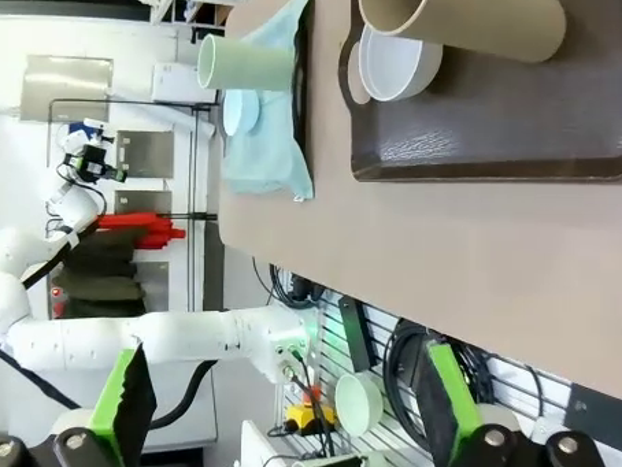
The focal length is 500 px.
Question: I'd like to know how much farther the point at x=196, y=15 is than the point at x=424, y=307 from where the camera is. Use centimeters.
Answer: Around 282 cm.

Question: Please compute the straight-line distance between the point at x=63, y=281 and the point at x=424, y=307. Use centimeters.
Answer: Around 385 cm.

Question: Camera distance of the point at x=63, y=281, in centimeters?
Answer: Around 372 cm.

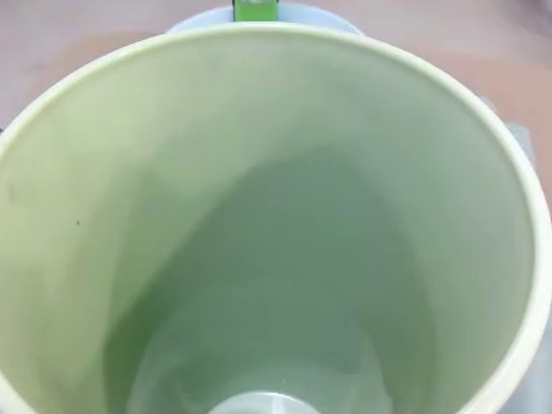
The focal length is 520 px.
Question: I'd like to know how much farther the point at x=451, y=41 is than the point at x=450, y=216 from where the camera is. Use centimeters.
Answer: Around 203 cm.

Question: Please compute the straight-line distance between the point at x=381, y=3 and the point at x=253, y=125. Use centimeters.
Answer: Around 249 cm.

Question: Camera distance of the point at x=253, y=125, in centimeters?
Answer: Around 12 cm.

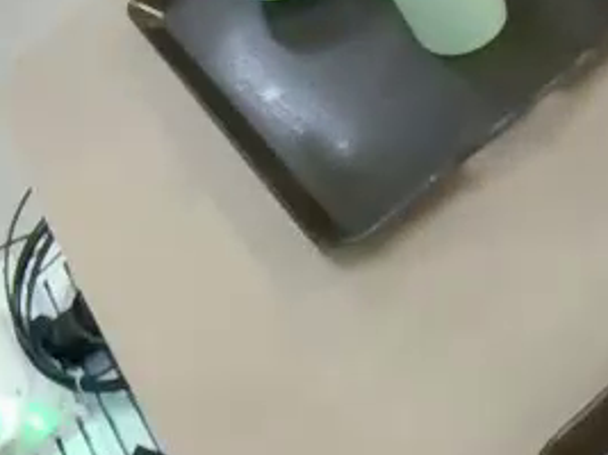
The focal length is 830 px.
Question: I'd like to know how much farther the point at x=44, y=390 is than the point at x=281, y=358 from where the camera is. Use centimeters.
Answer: Around 26 cm.

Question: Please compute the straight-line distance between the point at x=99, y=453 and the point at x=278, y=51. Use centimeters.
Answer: Around 38 cm.

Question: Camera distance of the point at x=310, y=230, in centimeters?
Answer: Around 51 cm.

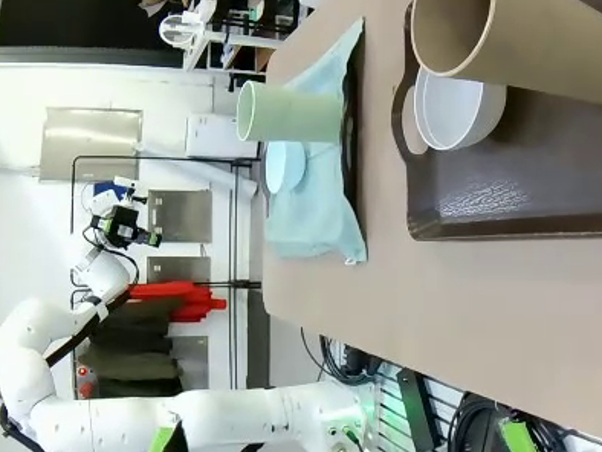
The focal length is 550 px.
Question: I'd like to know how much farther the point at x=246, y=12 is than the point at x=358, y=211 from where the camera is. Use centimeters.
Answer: Around 235 cm.

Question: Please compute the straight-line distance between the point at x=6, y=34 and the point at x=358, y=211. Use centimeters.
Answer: Around 426 cm.

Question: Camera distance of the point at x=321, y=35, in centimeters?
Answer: Around 96 cm.

